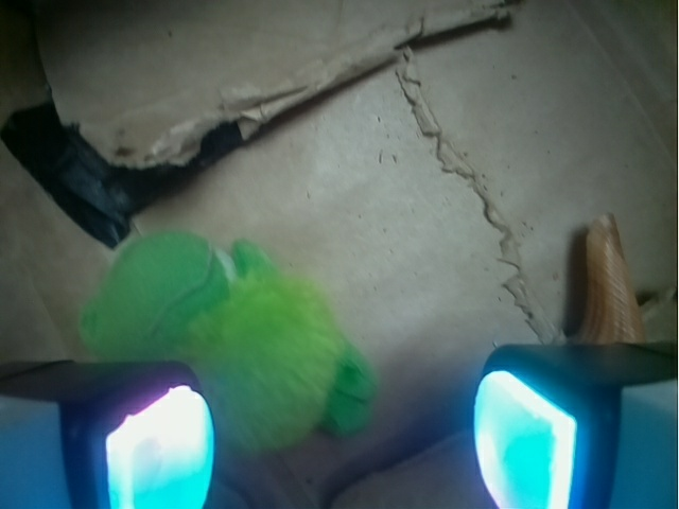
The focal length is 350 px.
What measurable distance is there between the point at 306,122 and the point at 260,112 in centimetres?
1.6

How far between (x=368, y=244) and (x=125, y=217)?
0.237 ft

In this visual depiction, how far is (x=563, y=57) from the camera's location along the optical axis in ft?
0.33

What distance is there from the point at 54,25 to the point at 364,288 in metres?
0.13

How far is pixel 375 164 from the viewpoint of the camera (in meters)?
0.10

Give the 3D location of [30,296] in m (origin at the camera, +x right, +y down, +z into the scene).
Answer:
(-0.089, 0.011, 0.100)

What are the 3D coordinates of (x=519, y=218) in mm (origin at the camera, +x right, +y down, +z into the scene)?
(58, -12, 101)

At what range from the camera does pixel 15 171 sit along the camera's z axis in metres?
0.10

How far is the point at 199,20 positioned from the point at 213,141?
0.04 meters

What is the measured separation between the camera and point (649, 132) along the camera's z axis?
98 millimetres

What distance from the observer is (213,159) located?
0.10 m

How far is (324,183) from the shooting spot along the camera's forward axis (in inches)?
4.05

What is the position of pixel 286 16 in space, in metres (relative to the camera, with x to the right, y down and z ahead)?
(-0.011, -0.073, 0.101)

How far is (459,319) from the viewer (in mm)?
102

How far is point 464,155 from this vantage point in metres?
0.10

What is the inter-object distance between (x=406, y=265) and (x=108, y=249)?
0.09m

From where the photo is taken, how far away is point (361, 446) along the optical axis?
0.335ft

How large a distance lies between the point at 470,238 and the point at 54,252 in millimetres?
124
